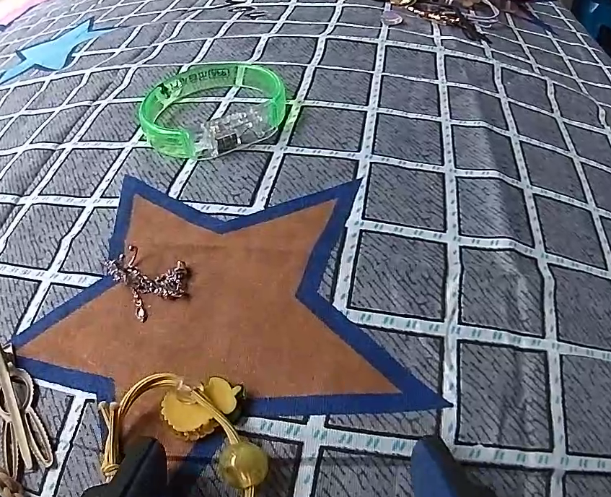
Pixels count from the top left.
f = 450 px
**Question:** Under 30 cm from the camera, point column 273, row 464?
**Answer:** Yes

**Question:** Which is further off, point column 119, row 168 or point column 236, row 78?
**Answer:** Point column 236, row 78

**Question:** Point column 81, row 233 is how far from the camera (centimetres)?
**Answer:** 17.5 cm

